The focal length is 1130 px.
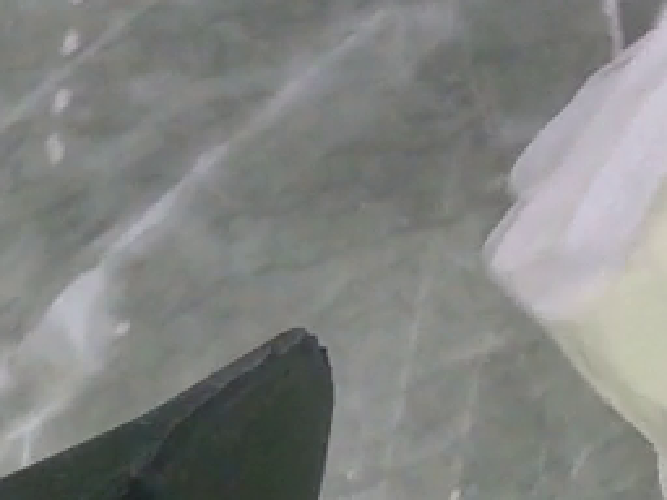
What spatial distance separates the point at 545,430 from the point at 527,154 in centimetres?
6.0

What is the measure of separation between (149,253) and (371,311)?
0.143 ft

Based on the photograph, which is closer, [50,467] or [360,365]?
[50,467]

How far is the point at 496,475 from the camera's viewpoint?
24.1 cm

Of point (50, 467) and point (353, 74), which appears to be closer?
point (50, 467)

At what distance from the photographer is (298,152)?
22.5cm

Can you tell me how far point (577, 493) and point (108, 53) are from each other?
0.432 ft

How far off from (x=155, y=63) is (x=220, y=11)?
15mm

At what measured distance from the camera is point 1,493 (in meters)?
0.100

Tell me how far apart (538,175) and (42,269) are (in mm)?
96

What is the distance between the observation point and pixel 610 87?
228 millimetres

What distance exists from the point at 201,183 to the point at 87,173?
20mm

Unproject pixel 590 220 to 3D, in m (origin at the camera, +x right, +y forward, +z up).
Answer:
(0.052, 0.224, 0.006)

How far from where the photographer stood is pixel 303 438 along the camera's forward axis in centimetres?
14.2

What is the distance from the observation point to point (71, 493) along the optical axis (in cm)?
9.8

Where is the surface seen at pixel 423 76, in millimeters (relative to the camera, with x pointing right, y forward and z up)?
(18, 225, 34)

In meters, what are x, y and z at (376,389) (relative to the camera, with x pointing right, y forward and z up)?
(0.010, 0.235, -0.028)

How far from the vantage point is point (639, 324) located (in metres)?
0.228

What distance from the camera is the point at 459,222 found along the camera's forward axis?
0.758 feet

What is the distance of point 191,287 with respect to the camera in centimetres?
22.8
